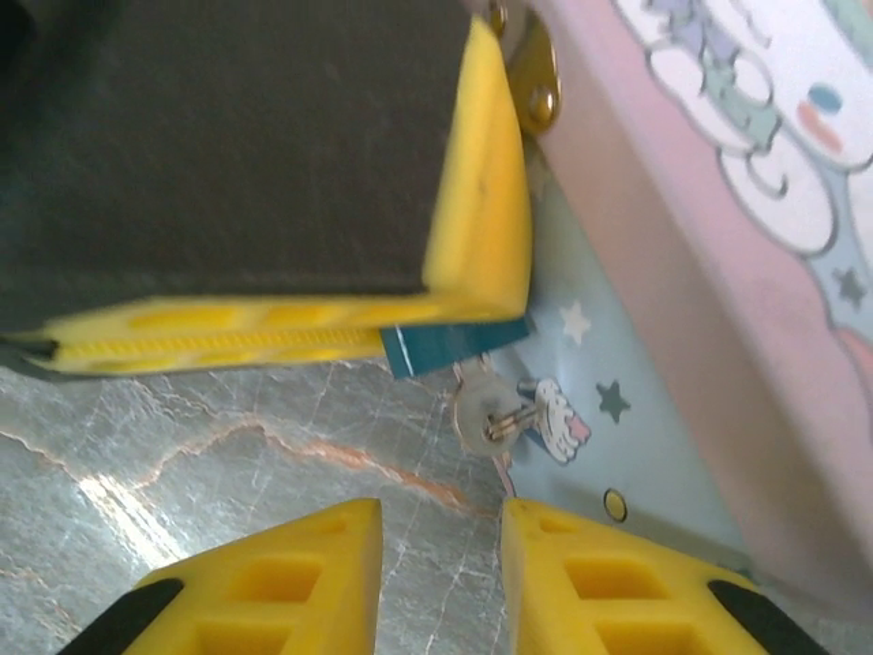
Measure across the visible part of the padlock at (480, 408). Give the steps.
Actual span ≈ 1.4 cm
Edge pixels: (457, 435), (504, 382)
Span in the image = √((504 − 457)² + (435 − 382)²) = 71 px
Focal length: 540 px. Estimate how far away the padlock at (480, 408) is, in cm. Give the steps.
Depth = focal length × actual span / span in the image = 540 × 1.4 / 71 = 10.6 cm
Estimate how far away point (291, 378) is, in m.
0.176
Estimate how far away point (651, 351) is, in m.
0.070
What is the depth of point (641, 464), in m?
0.080
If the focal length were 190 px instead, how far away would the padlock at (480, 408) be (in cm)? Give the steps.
Depth = focal length × actual span / span in the image = 190 × 1.4 / 71 = 3.7 cm
